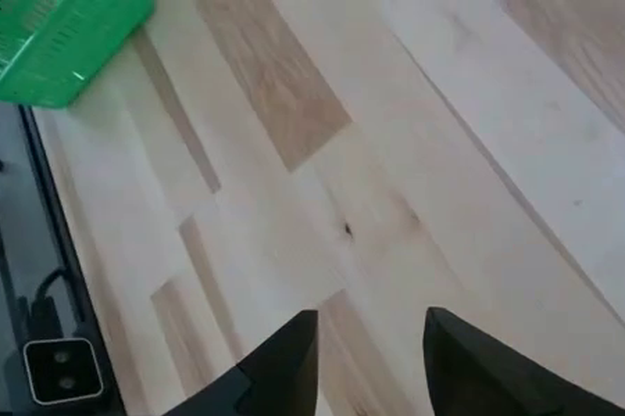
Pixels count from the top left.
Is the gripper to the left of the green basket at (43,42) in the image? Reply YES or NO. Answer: NO.
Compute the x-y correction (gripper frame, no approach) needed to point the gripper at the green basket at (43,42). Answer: Left: 0.223 m / up: 0.086 m.
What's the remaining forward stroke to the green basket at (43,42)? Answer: Roughly 0.272 m.
